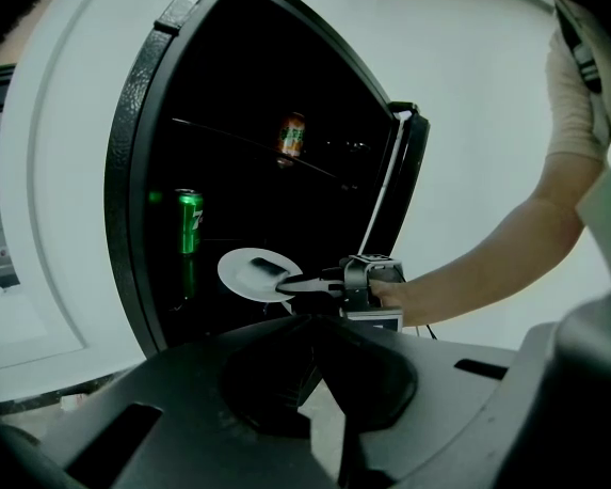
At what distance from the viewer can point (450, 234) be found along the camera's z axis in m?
0.477

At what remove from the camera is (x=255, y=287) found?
244 millimetres

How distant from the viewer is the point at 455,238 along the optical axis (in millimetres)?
469

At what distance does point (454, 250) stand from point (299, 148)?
0.638 m

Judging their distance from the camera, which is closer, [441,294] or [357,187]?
[441,294]

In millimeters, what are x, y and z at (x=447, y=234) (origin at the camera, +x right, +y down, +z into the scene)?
(528, -35, 484)

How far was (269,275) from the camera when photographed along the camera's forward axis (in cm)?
26.8

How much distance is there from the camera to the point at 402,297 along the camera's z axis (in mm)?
170

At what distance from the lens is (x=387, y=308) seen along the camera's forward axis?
14.2 centimetres

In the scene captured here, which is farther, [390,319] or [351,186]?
[351,186]

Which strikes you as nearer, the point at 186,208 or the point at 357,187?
the point at 186,208

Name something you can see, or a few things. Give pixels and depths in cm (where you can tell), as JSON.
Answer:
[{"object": "black fridge", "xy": [135, 179]}, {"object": "round white plate", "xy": [244, 278], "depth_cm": 25.1}, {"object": "upright green can", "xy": [188, 220], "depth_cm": 23.8}]

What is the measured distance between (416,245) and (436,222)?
11.5 cm

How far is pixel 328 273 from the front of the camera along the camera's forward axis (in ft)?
0.757

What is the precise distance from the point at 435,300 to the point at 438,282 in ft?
0.071

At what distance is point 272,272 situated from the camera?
276mm

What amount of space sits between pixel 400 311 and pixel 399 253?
53.8cm

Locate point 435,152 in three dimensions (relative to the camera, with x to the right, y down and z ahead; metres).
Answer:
(0.491, -0.346, 0.455)
